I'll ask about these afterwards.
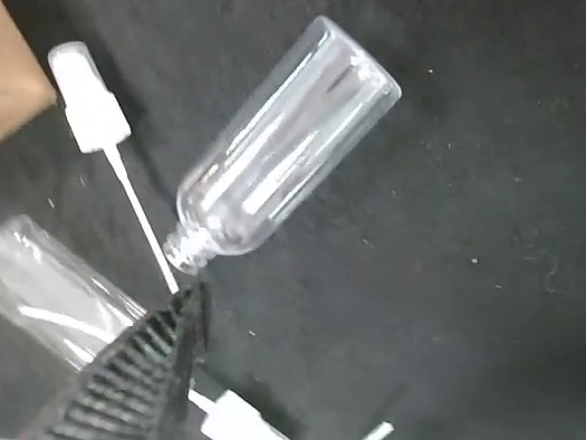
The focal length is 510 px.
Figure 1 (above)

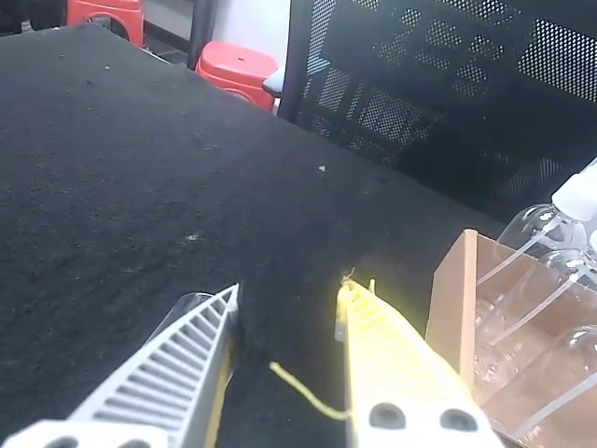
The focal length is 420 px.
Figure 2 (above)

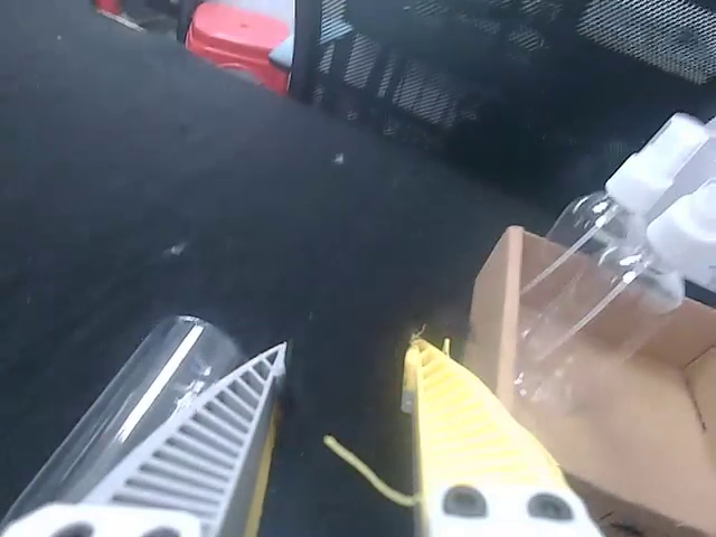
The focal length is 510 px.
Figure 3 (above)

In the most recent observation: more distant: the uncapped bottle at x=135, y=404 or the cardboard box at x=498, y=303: The cardboard box
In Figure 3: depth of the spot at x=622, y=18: 44 centimetres
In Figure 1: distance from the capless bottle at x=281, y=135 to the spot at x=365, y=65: 4 centimetres
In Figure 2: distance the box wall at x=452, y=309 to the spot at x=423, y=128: 35 centimetres
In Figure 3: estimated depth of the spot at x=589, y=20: 45 centimetres
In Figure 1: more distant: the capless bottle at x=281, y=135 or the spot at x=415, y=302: The spot at x=415, y=302
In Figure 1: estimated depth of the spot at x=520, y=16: 20 centimetres
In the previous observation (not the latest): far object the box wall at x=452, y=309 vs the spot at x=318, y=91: The spot at x=318, y=91
